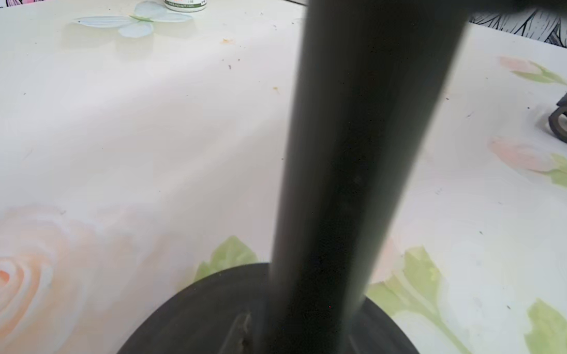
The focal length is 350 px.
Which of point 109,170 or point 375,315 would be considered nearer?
point 375,315

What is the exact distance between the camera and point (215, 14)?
404 mm

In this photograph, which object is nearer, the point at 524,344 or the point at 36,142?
the point at 524,344

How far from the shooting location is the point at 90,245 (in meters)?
0.164

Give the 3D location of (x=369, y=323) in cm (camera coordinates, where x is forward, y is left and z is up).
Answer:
(14.1, -3.3, -5.2)

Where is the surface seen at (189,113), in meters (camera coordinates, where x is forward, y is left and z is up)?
(0.250, 0.068, 0.044)

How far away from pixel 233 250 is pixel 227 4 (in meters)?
0.363

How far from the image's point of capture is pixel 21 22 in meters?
0.336

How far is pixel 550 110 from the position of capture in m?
0.298

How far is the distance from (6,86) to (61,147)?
95 millimetres

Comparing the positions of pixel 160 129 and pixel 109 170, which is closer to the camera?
pixel 109 170

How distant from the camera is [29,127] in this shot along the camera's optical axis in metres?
0.224

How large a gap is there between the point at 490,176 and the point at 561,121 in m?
0.108

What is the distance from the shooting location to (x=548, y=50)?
419 millimetres

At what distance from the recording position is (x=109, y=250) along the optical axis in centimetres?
16.3

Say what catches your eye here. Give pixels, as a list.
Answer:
- black pole (354, 160)

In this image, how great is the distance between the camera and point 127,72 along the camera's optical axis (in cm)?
28.5

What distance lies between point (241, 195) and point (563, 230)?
7.10 inches
